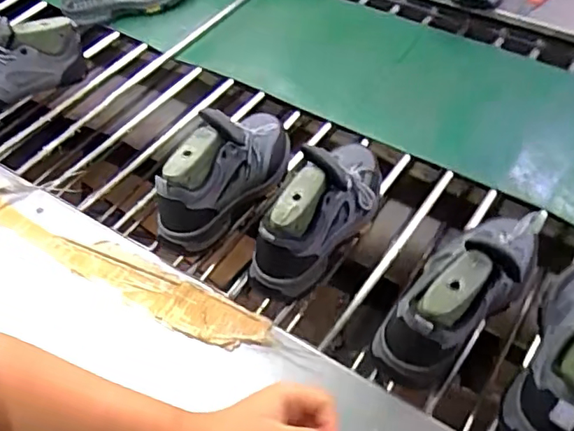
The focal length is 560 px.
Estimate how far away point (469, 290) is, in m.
0.617
